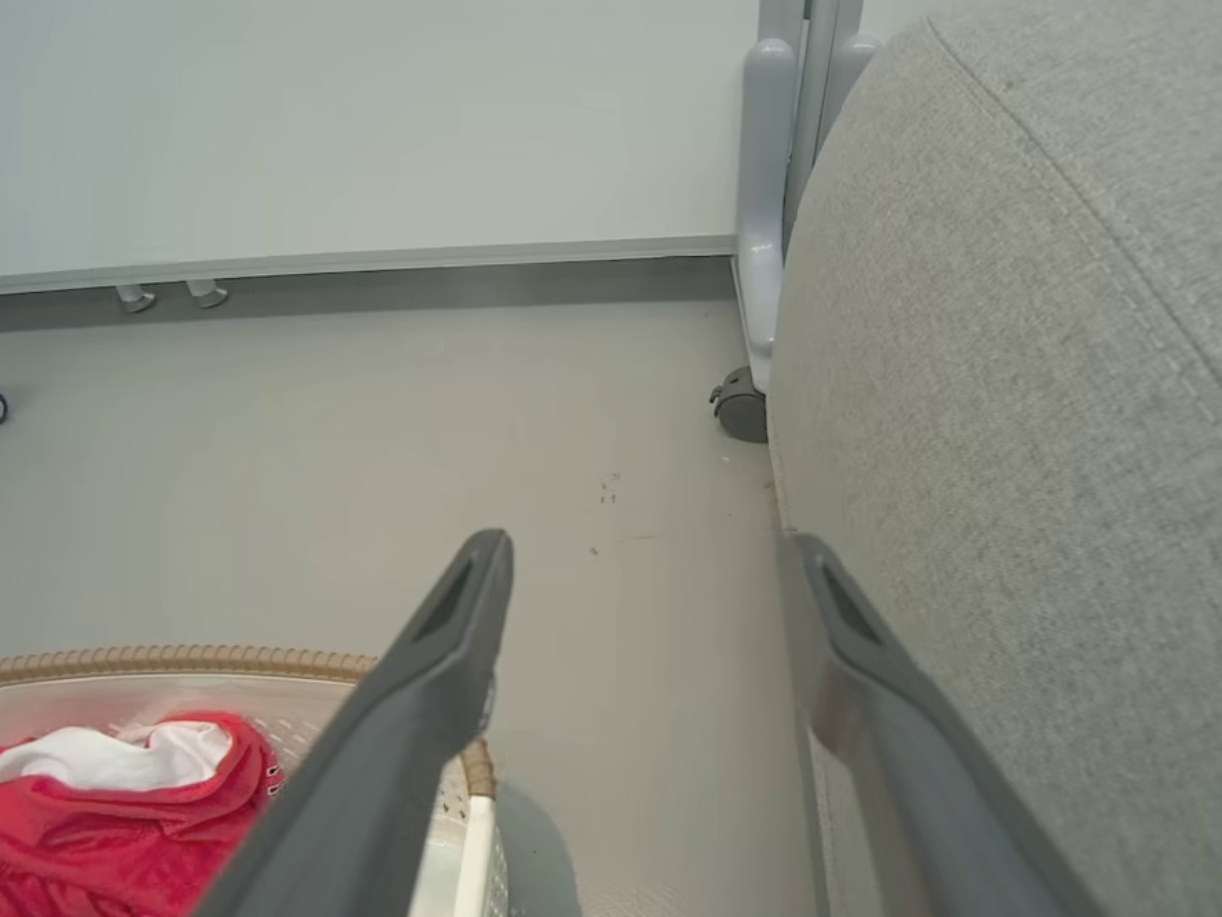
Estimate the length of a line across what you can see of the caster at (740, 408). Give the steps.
Real span ≈ 5.9 cm
Opposite edges: (724, 380), (760, 442)
Apparent span = √((760 - 724)² + (442 - 380)²) = 72 px
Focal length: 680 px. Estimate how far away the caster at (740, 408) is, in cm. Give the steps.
Depth = focal length × real span / apparent span = 680 × 5.9 / 72 = 55.7 cm
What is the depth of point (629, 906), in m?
0.359
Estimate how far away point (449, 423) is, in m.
0.604
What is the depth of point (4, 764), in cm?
28.8
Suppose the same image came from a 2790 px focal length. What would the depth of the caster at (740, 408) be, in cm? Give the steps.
Depth = focal length × real span / apparent span = 2790 × 5.9 / 72 = 228.6 cm
